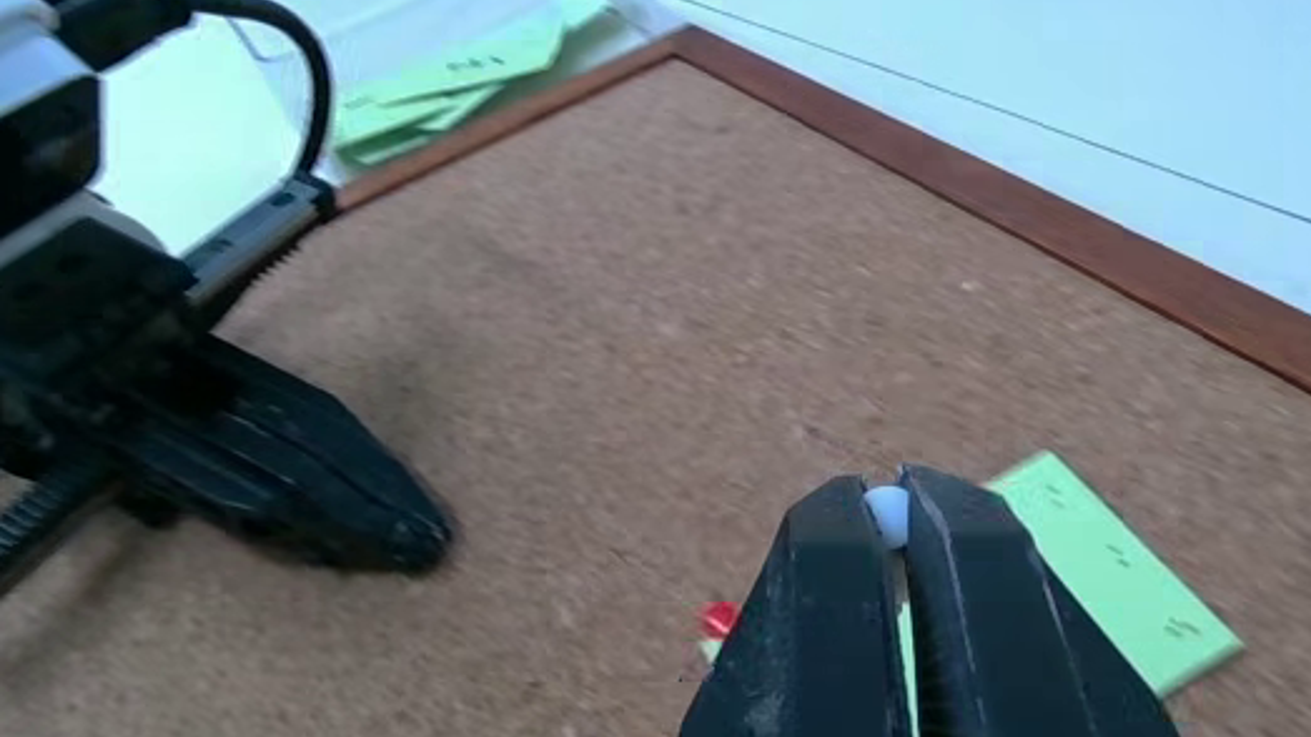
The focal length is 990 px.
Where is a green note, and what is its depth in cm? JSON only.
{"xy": [1144, 607], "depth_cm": 16.5}
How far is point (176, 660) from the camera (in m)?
0.20
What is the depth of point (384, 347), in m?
0.27
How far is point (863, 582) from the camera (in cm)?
7.4
